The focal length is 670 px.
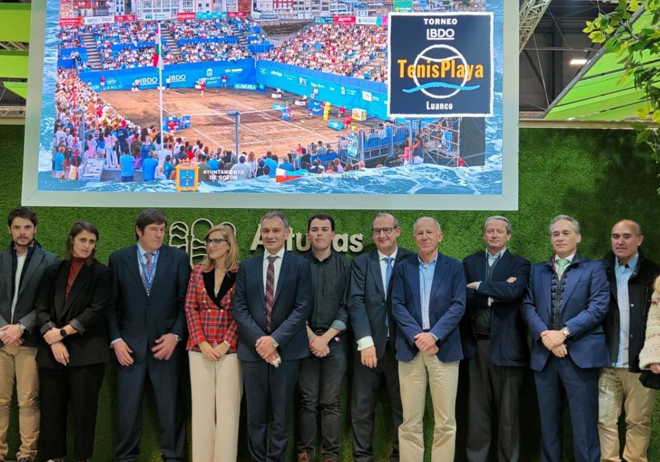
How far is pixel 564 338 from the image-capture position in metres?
3.99

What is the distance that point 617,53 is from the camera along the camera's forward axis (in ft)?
12.1

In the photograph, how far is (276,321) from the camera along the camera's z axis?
13.6ft

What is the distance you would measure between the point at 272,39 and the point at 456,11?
1.31 metres

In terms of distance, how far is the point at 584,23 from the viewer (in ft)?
50.0

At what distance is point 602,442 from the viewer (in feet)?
13.6

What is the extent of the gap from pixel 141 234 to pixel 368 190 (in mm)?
1552

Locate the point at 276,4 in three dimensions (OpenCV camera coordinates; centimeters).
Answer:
(-38, -162, 483)

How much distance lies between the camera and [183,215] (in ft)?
15.9

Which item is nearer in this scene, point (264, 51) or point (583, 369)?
point (583, 369)

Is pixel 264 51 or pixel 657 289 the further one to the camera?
pixel 264 51

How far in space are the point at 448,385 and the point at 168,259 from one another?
197 cm

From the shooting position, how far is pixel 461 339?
4291 mm

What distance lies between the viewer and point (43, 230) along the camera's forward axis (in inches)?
194

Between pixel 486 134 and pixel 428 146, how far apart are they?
1.36ft

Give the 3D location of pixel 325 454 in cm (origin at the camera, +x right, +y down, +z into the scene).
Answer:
(-3, 145, 433)

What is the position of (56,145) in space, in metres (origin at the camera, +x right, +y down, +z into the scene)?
(-1.95, -0.61, 4.84)

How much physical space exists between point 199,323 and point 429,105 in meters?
2.15

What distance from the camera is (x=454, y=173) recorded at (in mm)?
4638

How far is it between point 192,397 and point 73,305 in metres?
0.95
